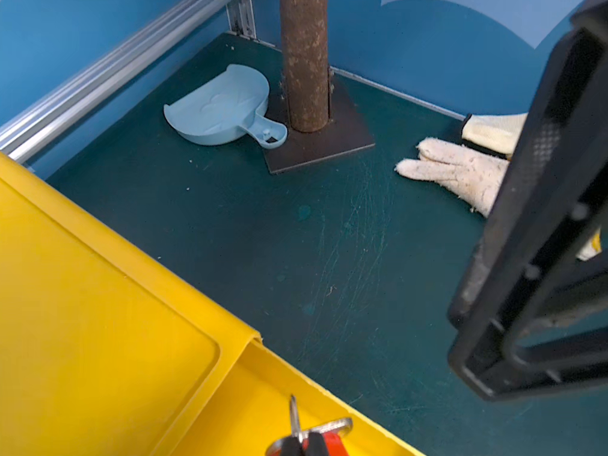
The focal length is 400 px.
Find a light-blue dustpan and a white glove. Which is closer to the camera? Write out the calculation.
Light-blue dustpan: pixel (220, 111), depth ≈ 53.9 cm
White glove: pixel (468, 171), depth ≈ 46.1 cm
Compare the depths: 46.1 < 53.9
Answer: white glove
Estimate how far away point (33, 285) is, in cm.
18.4
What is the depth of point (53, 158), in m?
0.498
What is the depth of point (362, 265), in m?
0.423
